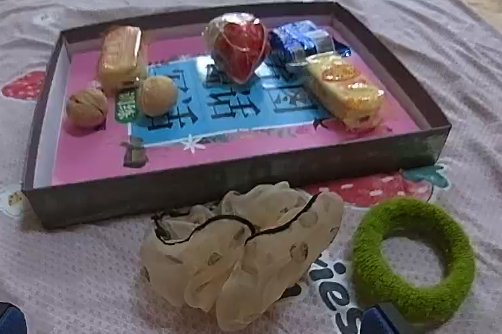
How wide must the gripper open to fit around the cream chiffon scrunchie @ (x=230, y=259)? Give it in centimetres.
9.1 centimetres.
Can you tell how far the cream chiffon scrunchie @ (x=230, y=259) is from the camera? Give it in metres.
0.179 metres.
